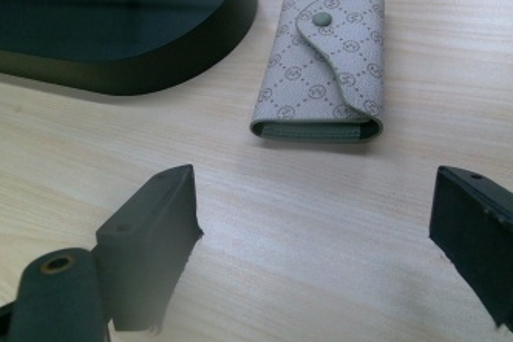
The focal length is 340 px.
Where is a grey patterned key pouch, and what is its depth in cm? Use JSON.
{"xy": [322, 92], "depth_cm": 16.2}
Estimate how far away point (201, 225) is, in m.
0.160
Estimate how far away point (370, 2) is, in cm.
18.7
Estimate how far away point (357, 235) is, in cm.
14.5
